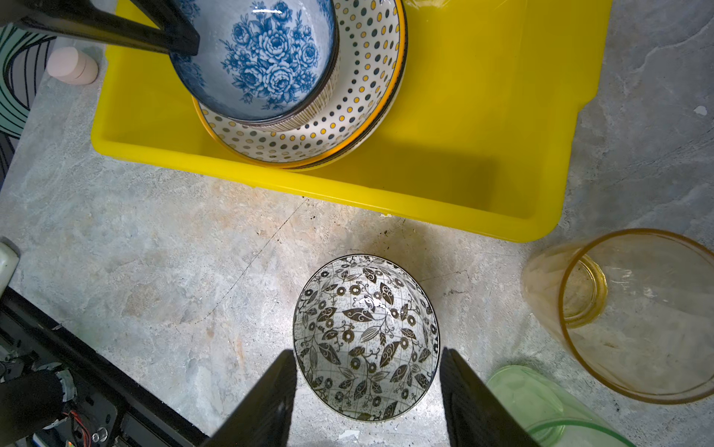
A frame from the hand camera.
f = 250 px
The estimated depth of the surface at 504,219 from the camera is 14.2 cm.
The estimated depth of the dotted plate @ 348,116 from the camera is 23.7 cm.
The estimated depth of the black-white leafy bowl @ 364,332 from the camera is 24.3 cm.
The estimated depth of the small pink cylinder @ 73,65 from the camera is 33.7 cm.
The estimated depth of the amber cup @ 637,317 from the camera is 20.1 cm.
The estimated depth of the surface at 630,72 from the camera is 22.0 cm.
